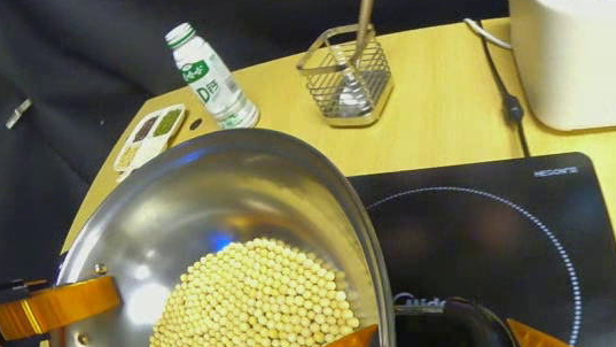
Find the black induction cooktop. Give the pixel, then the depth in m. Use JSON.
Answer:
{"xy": [507, 225], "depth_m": 0.243}

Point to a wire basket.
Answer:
(348,75)

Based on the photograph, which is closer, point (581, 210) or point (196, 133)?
point (581, 210)

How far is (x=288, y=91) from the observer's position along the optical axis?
24.36 inches

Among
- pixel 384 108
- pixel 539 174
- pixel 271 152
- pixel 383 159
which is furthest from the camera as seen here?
pixel 384 108

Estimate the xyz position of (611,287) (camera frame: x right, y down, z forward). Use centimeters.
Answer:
(19.3, 9.2, 17.3)

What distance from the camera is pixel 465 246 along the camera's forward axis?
24.9 centimetres

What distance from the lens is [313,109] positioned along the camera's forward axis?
550 mm

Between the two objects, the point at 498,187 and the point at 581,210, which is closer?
the point at 581,210

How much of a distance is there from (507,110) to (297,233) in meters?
0.28

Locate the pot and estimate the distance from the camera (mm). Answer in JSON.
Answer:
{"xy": [218, 205], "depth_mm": 259}

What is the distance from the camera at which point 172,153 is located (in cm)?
25.2

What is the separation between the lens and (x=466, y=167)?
0.972 ft

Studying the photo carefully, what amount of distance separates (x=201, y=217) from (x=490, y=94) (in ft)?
1.20

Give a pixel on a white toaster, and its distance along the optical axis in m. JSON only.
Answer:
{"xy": [583, 36], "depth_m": 0.219}

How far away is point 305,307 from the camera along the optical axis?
199 mm

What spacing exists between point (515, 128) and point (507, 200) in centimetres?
14.7

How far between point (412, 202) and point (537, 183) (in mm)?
106

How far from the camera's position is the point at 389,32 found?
0.73 meters

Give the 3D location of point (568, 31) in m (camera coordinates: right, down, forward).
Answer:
(0.200, -0.135, 0.224)

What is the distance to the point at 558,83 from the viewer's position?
275 millimetres
